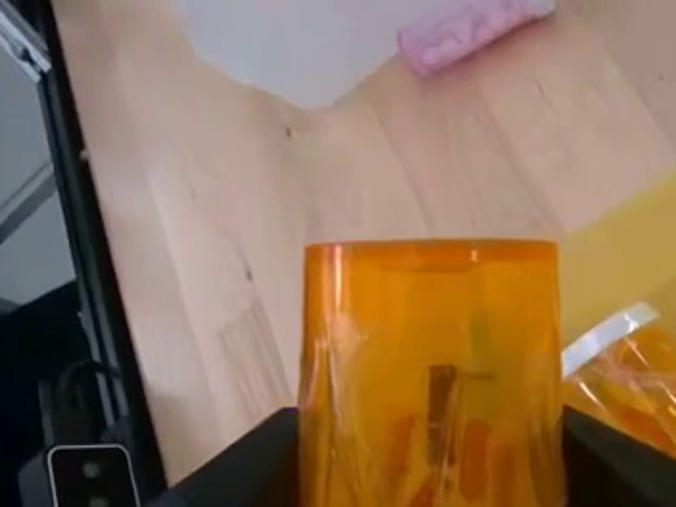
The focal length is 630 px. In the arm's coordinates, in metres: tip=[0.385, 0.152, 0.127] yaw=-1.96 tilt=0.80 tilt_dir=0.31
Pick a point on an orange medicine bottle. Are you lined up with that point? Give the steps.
Orange medicine bottle: pixel (429, 434)
Spot straight below the gripper: (437, 436)
Offset right in the picture ≈ 0.010 m
Offset up in the picture ≈ -0.001 m
Picture right, in the arm's axes = (cos(yaw), sin(yaw)) = (cos(-1.96), sin(-1.96)) = (-0.379, -0.925)
Picture up, in the arm's axes = (-sin(yaw), cos(yaw)) = (0.925, -0.379)
Move = offset right × picture right + offset up × picture up = 0.010 × (-0.379, -0.925) + (-0.001) × (0.925, -0.379) = (-0.005, -0.009) m
Target = tip + move = (0.385, 0.152) + (-0.005, -0.009) = (0.380, 0.143) m
Distance to move = √((-0.005)² + (-0.009)²) = 0.010 m
Lined up (within 0.02 m)? 0.010 < 0.02, so yes
